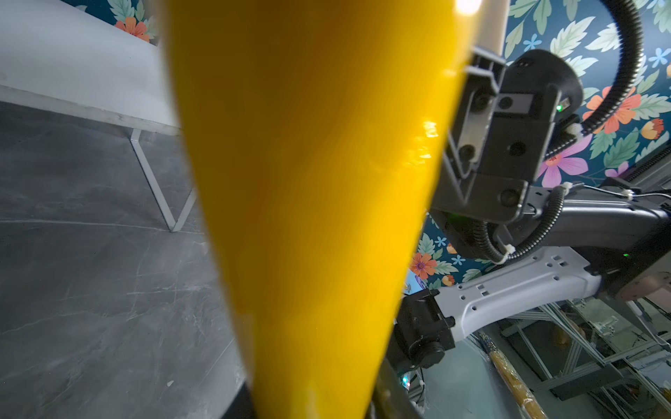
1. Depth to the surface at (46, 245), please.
The estimated depth of the surface at (46, 245) from the camera is 24.5 centimeters.
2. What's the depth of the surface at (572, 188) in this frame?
In this image, the depth of the surface at (572, 188) is roughly 27.8 centimeters.
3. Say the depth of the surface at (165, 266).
By my estimate, the surface at (165, 266) is 30.7 centimeters from the camera.
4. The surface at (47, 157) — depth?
The surface at (47, 157) lies at roughly 30.7 centimeters from the camera.
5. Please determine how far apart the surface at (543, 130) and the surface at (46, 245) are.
The distance of the surface at (543, 130) from the surface at (46, 245) is about 42.5 centimeters.
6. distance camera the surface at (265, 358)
The distance between the lens and the surface at (265, 358) is 6.8 centimeters.
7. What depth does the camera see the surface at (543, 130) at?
Along the camera's viewing axis, the surface at (543, 130) is 11.3 centimeters out.
